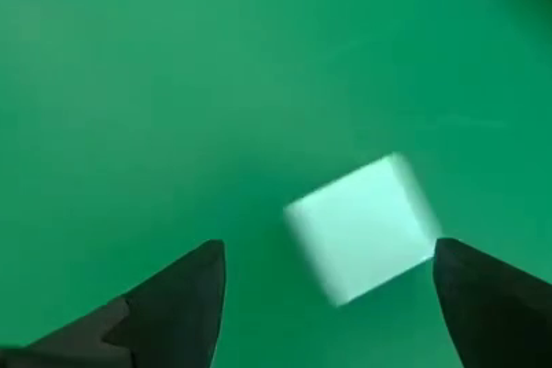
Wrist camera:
How far should the hand move laterally to line up with the mint cube seen at (x=363, y=228)? Should be 0.010 metres right.
How far vertically does the mint cube seen at (x=363, y=228) sit from the gripper's forward line, in the gripper's own frame? Shift 0.002 metres up to line up.
how far away is the mint cube seen at (x=363, y=228) from the camera in this shot 0.118 metres or so.
